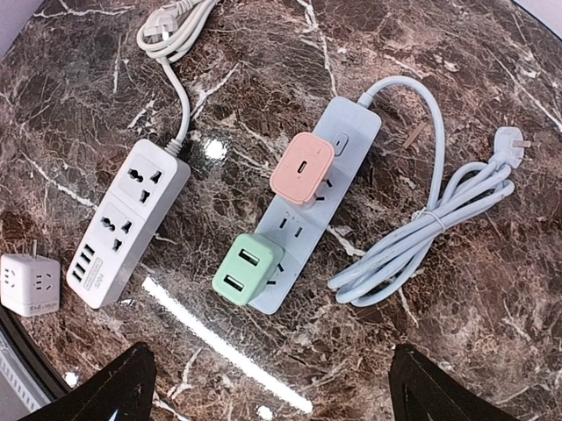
How far to the left or right of where the gripper is pointing is the green adapter? left 0.5in
How much further along its pointing direction must the tool tip go to reach the level of the white cube socket at <30, 284>? 4.3in
What depth does the camera see the green adapter at? 6.9in
By how much, and which way, is the white cube socket at <30, 284> off to the side of the gripper? left 9.6in
